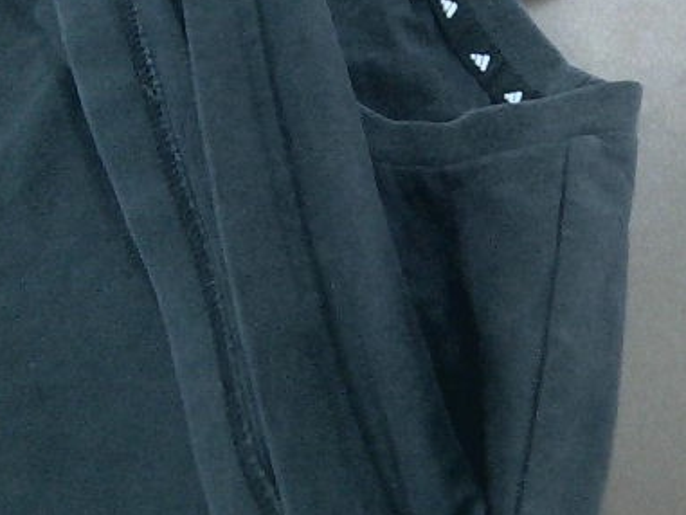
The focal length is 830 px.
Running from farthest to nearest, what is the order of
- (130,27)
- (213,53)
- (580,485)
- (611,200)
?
(130,27), (213,53), (611,200), (580,485)

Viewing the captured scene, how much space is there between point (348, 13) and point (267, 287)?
104 mm

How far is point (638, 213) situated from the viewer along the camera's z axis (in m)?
0.217

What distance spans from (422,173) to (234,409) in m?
0.075

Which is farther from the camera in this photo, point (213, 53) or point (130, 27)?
point (130, 27)

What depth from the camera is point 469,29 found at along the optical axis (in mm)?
239

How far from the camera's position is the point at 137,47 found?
0.245 metres

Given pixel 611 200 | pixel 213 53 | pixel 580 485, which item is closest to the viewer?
pixel 580 485

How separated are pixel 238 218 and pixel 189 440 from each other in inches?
2.42

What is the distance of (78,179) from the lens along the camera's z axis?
0.252 meters

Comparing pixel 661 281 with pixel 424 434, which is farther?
pixel 661 281

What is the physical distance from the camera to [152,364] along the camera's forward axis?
229mm

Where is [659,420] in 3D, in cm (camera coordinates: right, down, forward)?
(7.7, 4.0, 19.8)

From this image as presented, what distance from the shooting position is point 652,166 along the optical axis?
0.726ft

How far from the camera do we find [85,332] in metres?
0.236

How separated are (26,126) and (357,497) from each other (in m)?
0.158

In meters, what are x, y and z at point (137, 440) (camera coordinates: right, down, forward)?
(-0.053, 0.047, 0.222)

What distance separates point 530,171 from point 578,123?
0.017 meters

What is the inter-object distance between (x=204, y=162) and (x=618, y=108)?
10.7 cm

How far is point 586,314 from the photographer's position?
0.180 m

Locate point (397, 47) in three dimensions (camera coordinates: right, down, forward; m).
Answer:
(0.016, -0.062, 0.244)

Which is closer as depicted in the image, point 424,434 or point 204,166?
point 424,434

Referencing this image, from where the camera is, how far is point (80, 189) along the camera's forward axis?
251 mm
